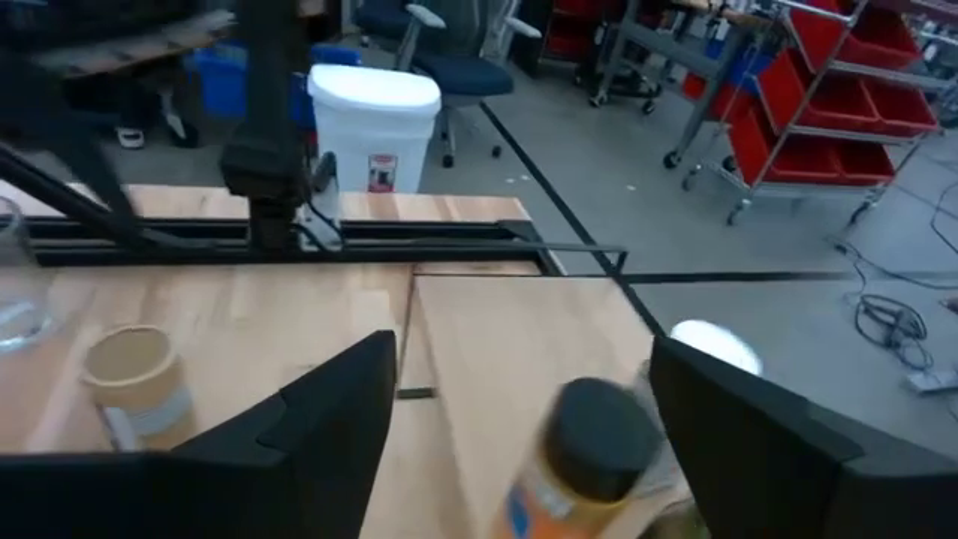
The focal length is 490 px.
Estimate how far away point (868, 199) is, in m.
3.266
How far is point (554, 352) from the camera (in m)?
0.377
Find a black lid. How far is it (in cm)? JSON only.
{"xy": [603, 436], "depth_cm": 18.4}
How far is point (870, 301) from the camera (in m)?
2.446
